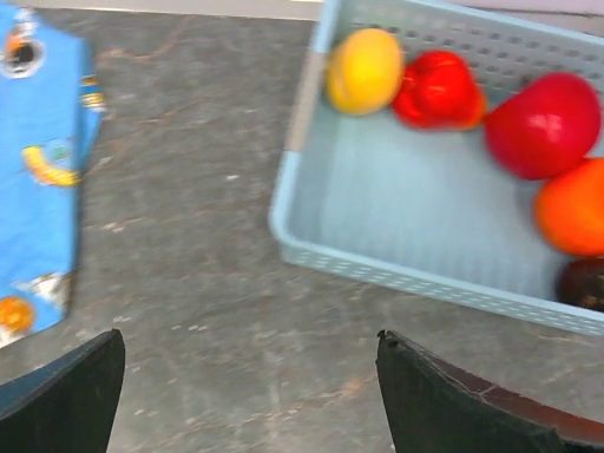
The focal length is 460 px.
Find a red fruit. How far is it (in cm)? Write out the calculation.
Position in the image: (542, 132)
Opposite edges: (522, 91), (572, 166)
Span in the image = sqrt((572 - 522)^2 + (166 - 91)^2) = 90 px
Actual span: about 6.9 cm
Depth = focal length * actual span / span in the image = 460 * 6.9 / 90 = 35.3 cm
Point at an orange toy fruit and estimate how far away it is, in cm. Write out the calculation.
Position in the image: (583, 207)
Opposite edges: (582, 161), (582, 256)
Span in the image = 256 - 161 = 95 px
Actual span: about 7.3 cm
Depth = focal length * actual span / span in the image = 460 * 7.3 / 95 = 35.3 cm
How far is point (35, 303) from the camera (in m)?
0.366
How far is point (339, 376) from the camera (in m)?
0.366
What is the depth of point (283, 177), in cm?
30.6
